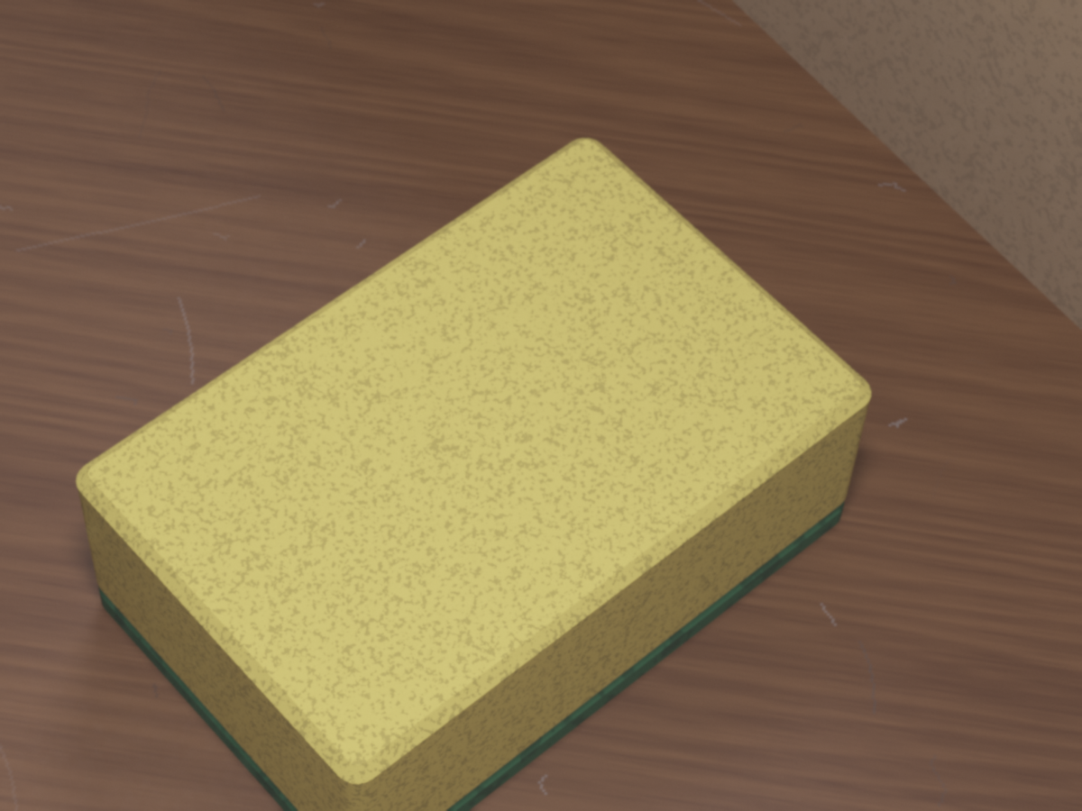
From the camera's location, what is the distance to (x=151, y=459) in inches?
16.46

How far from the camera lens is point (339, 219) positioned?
0.496 m

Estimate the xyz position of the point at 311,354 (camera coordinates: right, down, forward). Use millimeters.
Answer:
(-37, -8, 430)

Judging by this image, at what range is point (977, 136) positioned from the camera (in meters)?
0.483

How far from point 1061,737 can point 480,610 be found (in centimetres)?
10.4

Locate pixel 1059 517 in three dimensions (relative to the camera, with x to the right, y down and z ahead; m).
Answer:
(0.090, 0.019, 0.465)

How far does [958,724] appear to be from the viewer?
0.442m

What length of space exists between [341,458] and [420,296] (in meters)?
0.034

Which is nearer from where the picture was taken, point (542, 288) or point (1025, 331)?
point (542, 288)

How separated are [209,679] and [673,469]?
8.0 cm

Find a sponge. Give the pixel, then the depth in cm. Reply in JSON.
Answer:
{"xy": [473, 494], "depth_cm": 41.7}

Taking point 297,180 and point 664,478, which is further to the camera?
point 297,180

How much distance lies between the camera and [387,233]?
494mm

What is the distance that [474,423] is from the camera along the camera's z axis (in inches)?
16.69

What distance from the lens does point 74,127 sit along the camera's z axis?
506 mm

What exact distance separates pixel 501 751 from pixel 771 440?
65 mm

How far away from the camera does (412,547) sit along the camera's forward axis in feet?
1.348

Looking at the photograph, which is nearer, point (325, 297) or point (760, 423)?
point (760, 423)
